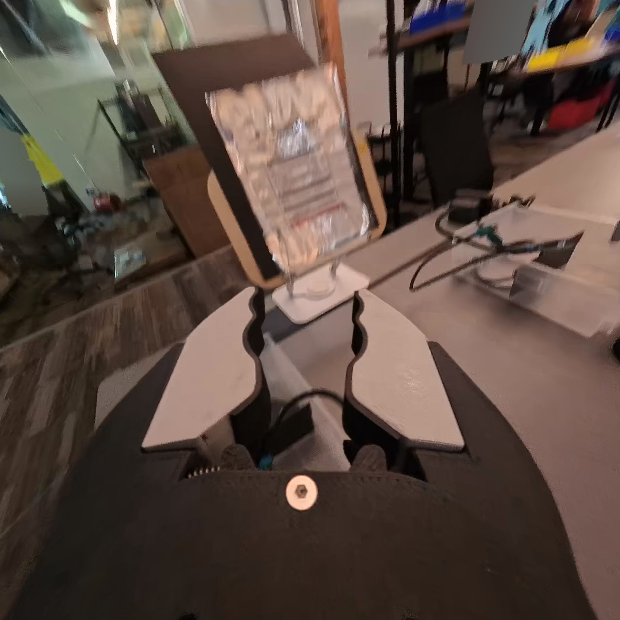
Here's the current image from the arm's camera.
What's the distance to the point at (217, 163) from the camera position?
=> 0.439 m
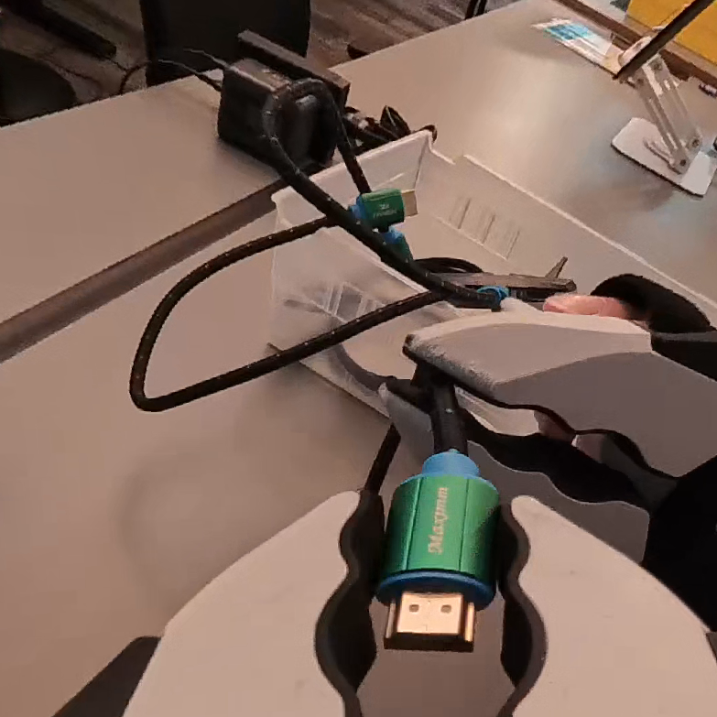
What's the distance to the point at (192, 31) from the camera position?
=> 1.022 m
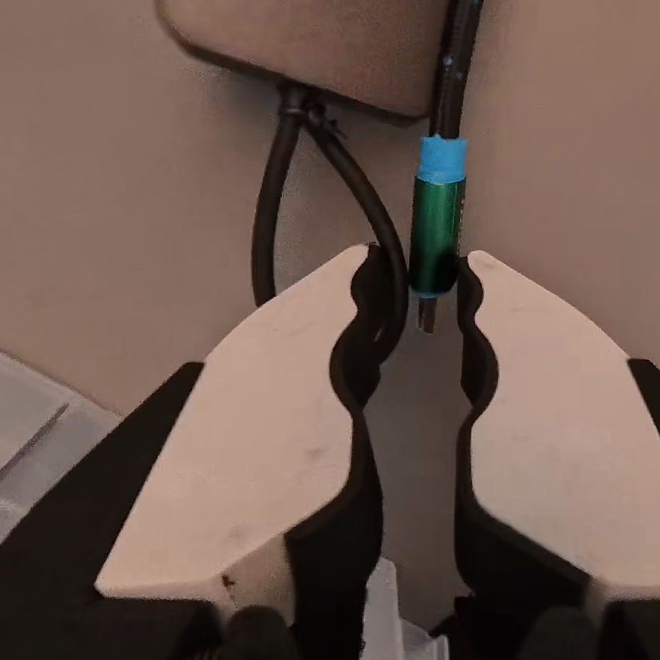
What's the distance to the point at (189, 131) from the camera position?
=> 0.168 m
